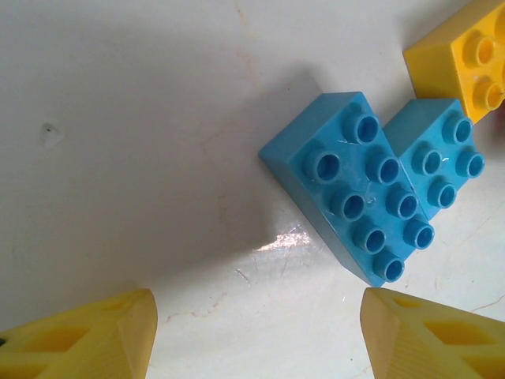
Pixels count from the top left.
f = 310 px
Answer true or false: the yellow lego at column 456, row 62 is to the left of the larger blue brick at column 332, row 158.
false
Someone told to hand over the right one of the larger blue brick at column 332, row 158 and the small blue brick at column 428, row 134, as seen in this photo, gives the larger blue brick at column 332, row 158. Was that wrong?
yes
